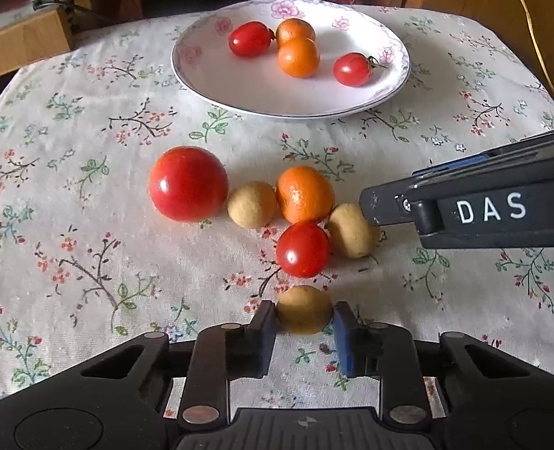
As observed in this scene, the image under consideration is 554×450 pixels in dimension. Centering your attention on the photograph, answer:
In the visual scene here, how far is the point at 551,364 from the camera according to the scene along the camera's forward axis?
14.5cm

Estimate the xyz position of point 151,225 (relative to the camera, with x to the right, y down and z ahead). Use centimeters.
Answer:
(-7.3, 0.0, 19.4)

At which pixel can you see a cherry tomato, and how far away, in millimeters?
(303,248), 162 millimeters

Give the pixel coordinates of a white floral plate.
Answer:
(214, 86)

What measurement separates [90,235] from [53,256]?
2.8cm

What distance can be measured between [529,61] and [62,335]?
0.63 metres

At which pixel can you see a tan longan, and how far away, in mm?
(252, 204), 179 mm

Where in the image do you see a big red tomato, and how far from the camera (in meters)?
(188, 184), 0.170 meters

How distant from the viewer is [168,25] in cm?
32.6

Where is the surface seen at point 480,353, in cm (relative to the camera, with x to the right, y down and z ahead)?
(5.4, 3.5, 7.8)

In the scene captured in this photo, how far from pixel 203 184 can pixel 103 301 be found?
8.3 centimetres

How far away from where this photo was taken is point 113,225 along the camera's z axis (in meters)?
0.19

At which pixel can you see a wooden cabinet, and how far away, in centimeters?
(510, 20), 34.5 centimeters

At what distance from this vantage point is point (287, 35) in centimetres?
25.7

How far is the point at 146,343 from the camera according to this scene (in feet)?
0.30

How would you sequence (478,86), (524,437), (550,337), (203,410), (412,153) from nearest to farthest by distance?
(524,437)
(203,410)
(550,337)
(412,153)
(478,86)

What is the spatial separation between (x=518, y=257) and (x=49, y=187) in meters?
0.31

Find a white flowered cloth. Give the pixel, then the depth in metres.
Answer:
(73, 204), 0.199 metres

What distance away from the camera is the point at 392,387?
0.227 ft

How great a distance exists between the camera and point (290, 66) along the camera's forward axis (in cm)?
24.2

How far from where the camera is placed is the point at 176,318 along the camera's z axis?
168 millimetres

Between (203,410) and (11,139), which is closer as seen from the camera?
(203,410)

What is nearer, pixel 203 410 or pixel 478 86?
pixel 203 410
